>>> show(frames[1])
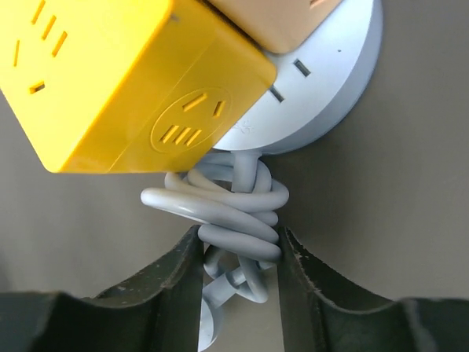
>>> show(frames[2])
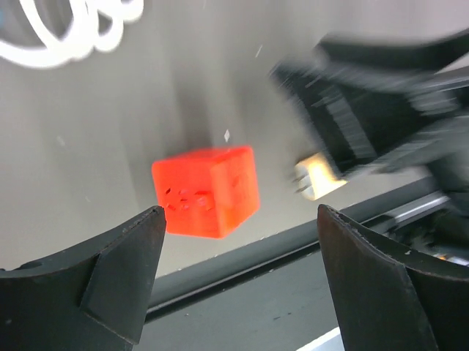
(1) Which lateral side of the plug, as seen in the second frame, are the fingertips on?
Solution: left
